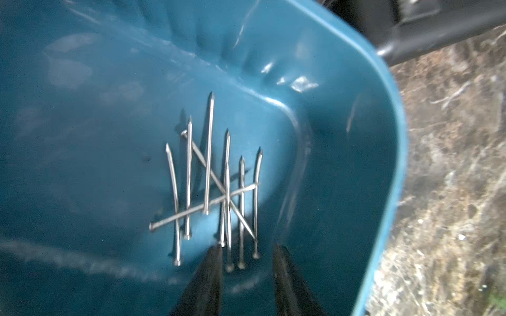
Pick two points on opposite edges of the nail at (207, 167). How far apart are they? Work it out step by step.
Physical size ≈ 7.9 cm
Edge pixels: (206, 214), (211, 92)
Size in the image = √((211 − 206)² + (214 − 92)²) = 122 px
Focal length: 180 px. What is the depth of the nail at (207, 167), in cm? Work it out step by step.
Distance = focal length × physical size ÷ size in the image = 180 × 7.9 ÷ 122 = 11.7 cm
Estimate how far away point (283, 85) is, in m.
0.119
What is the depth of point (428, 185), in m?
0.181
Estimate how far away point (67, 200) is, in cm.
10.4
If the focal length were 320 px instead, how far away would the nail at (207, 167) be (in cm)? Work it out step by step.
Distance = focal length × physical size ÷ size in the image = 320 × 7.9 ÷ 122 = 20.7 cm
